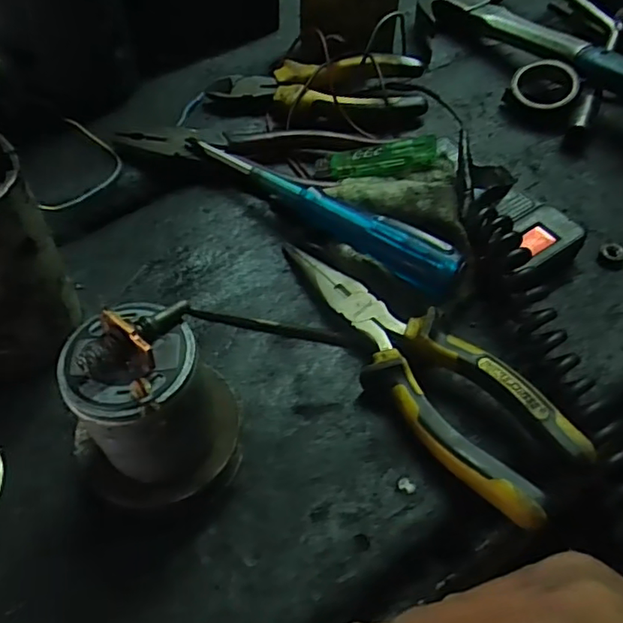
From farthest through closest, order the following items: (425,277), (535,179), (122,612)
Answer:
(535,179), (425,277), (122,612)

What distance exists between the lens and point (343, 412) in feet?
0.925

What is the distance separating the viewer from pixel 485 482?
0.234 m

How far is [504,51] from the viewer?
48.4 cm

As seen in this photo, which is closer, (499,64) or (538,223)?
(538,223)

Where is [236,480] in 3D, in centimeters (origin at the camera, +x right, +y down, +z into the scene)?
(-3.5, 7.8, 26.1)

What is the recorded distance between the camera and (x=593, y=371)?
0.292m

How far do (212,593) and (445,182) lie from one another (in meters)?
0.250

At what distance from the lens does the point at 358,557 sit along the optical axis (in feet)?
0.780

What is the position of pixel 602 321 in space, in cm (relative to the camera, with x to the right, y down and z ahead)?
(16.2, 0.6, 31.4)

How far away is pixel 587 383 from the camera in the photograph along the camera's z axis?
0.860ft

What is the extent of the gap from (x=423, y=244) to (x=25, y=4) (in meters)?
0.288

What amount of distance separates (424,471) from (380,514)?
0.029 metres

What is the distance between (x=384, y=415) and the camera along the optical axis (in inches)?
11.01

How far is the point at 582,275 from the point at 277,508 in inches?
8.81

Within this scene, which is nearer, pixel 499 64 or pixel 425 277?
pixel 425 277

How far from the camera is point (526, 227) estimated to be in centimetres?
33.3

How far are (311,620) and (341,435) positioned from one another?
0.081 m

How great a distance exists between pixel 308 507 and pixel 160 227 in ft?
0.653

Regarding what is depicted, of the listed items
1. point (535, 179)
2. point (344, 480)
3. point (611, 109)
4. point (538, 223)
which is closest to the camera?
point (344, 480)

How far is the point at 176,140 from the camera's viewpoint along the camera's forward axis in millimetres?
374

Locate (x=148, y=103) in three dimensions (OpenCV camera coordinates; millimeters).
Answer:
(-123, -157, 427)

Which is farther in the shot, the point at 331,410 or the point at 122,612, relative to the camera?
the point at 331,410
